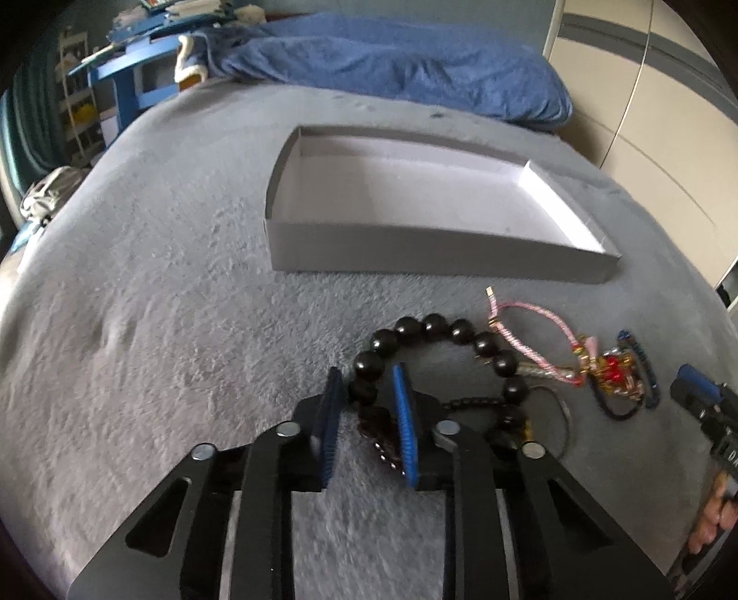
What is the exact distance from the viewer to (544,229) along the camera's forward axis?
243 mm

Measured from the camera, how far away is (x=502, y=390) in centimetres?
13.0

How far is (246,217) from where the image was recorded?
19.1cm

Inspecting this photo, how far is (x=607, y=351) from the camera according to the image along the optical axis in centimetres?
15.4

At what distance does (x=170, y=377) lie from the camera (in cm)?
11.0

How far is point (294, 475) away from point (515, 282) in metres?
0.18

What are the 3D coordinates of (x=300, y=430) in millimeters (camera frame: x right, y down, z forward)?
(-20, 36, 75)

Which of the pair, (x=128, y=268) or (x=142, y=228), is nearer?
(x=128, y=268)

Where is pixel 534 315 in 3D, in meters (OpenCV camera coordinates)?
(0.111, 0.007, 0.167)

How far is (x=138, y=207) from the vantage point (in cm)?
18.4

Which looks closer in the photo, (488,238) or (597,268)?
(488,238)

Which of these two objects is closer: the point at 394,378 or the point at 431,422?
the point at 431,422

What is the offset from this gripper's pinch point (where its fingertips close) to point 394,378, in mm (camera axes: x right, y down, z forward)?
(11, -3, -10)

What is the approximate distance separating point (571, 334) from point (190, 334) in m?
0.23

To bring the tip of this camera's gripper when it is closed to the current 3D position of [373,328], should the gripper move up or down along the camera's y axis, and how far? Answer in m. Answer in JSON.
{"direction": "up", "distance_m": 0.023}

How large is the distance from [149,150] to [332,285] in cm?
36.5

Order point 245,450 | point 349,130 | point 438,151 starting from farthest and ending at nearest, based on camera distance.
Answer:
point 438,151, point 349,130, point 245,450

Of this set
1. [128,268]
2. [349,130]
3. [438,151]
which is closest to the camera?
[128,268]

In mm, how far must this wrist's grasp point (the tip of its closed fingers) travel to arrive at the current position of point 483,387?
58

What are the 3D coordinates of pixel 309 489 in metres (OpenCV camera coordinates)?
(-0.016, 0.050, 0.064)

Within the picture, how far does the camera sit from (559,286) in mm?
191

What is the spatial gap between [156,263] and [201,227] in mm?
44

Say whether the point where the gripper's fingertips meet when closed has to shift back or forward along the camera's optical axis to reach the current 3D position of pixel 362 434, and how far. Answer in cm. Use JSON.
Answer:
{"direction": "back", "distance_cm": 2.4}

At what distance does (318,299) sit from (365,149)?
0.20 meters

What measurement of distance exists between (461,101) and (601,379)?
915mm

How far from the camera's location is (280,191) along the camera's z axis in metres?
0.18

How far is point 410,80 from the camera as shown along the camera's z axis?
67.5 centimetres
